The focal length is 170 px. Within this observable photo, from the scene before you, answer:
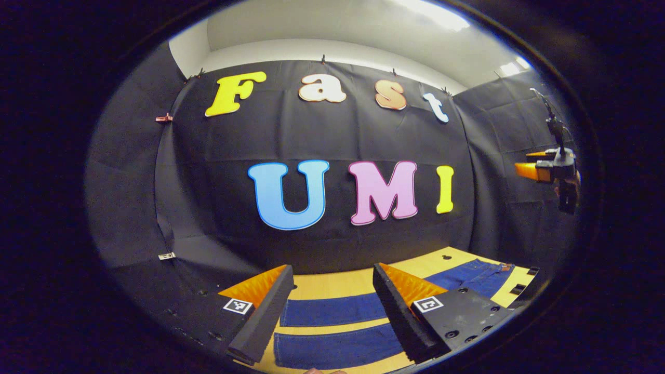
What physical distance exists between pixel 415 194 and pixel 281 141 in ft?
2.308

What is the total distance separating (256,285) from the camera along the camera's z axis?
9.5 cm

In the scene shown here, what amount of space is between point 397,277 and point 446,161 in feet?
3.203

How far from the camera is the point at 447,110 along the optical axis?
81.7cm

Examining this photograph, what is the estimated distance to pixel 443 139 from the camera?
800 mm

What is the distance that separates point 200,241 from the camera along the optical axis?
1.859 ft

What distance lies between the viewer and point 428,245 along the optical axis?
2.709 ft

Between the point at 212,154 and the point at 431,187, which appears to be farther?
the point at 431,187

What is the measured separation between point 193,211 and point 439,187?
129.2cm

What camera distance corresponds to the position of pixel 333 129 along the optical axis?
68.3cm

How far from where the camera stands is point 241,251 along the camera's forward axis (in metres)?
0.666

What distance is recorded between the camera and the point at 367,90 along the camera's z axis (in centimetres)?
70.8

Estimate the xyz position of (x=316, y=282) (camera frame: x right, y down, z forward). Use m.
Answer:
(-0.077, 0.503, 0.682)

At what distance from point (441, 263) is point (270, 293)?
96.3cm

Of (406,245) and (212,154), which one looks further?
(406,245)

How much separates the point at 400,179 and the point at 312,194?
1.359ft

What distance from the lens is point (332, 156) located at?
2.254 ft

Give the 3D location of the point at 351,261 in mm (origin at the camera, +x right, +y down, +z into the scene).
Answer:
(100, 409, 768)

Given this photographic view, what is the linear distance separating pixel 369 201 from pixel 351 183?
0.124 metres

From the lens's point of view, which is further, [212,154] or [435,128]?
[435,128]

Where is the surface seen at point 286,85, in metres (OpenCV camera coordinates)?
(-0.221, -0.577, 0.632)
